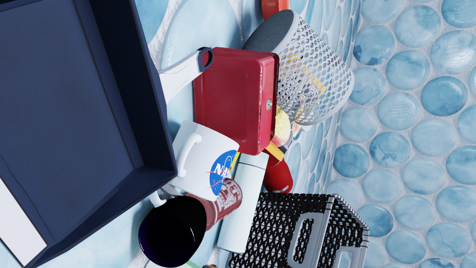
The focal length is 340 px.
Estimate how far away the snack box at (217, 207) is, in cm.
62.0
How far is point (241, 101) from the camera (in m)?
0.52
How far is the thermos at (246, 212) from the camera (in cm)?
77.7
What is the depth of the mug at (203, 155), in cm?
48.8
